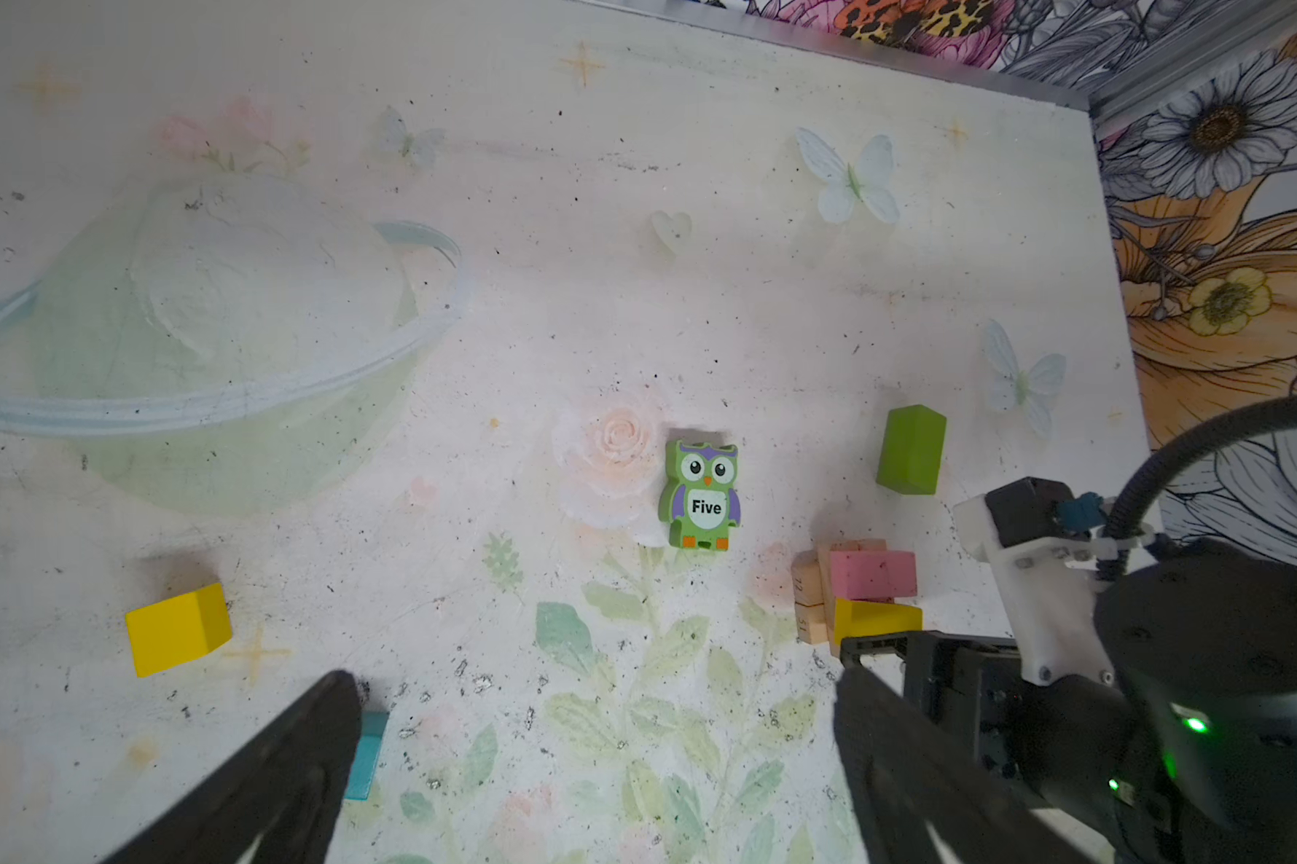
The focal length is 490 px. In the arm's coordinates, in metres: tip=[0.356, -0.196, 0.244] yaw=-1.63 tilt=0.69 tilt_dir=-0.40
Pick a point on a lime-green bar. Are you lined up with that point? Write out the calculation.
Lime-green bar: pixel (910, 450)
Spot straight below the gripper: (500, 573)
Offset right in the picture ≈ 0.308 m
Offset up in the picture ≈ 0.077 m
Picture right, in the arm's axes = (cos(yaw), sin(yaw)) = (cos(-1.63), sin(-1.63)) = (-0.059, -0.998)
Picture up, in the arm's axes = (-sin(yaw), cos(yaw)) = (0.998, -0.059)
Move = offset right × picture right + offset up × picture up = 0.308 × (-0.059, -0.998) + 0.077 × (0.998, -0.059) = (0.059, -0.312) m
Goal = tip + move = (0.356, -0.196) + (0.059, -0.312) = (0.415, -0.508) m
Length of the move = √(0.059² + (-0.312)²) = 0.318 m
Lined up (within 0.02 m)? 0.318 ≥ 0.02, so no
